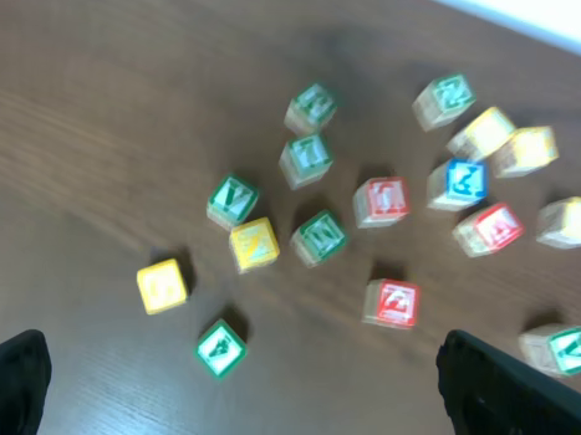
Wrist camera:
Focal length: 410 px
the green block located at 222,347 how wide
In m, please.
Approximately 0.031 m
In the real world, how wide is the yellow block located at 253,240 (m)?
Approximately 0.033 m
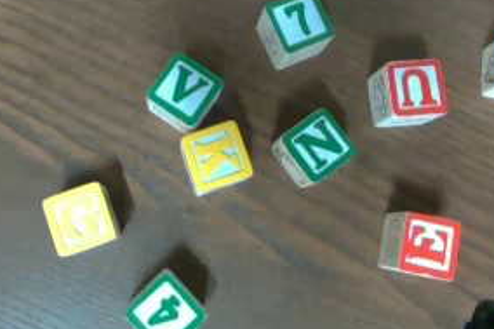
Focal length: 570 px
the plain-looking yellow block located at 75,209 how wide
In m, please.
Approximately 0.032 m
